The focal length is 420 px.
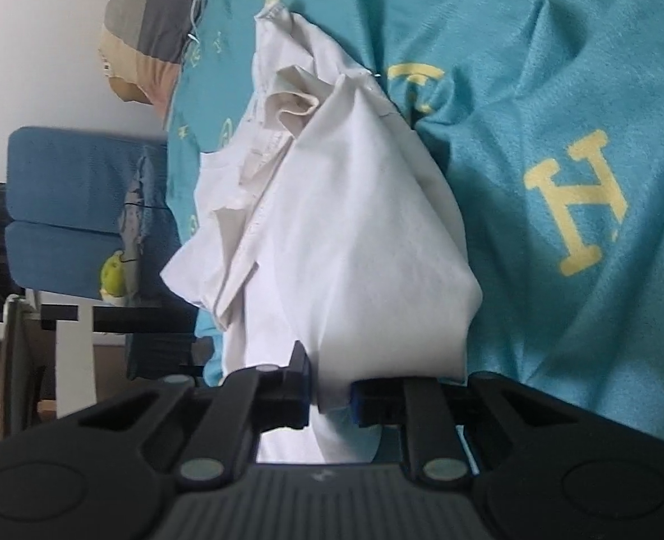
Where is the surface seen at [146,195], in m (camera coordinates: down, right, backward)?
(-0.202, -0.507, -1.051)

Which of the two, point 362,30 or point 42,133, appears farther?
point 42,133

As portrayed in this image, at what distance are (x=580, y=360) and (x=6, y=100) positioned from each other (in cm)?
155.8

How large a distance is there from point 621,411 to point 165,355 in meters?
1.425

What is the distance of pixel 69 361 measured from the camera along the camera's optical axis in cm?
73.7

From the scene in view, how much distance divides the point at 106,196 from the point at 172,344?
573 millimetres

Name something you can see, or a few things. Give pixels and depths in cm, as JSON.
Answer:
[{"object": "checked pillow", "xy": [150, 4], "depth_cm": 78.1}, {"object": "blue padded seat", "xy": [77, 217], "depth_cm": 130.4}]

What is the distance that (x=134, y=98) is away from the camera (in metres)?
1.058

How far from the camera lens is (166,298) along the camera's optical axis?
1.194 meters

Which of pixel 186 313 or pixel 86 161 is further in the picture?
pixel 86 161

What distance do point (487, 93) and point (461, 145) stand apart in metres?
0.029

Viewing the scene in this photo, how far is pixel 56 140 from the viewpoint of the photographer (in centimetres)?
114.9

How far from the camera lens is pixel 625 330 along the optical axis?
119 millimetres

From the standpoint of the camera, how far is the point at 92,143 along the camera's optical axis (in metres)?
1.211

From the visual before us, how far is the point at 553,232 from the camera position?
143 mm

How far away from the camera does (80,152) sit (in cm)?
120.5

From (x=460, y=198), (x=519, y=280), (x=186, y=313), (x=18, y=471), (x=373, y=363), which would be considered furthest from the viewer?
(x=186, y=313)

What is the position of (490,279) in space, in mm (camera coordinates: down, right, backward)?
(5, 67, -167)
